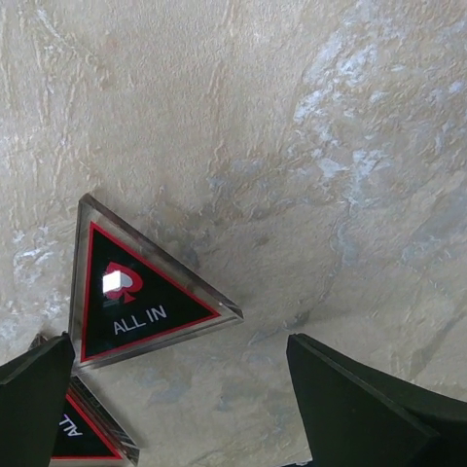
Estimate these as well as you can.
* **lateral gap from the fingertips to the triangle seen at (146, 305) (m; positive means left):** 0.012
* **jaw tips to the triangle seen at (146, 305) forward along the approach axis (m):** 0.012
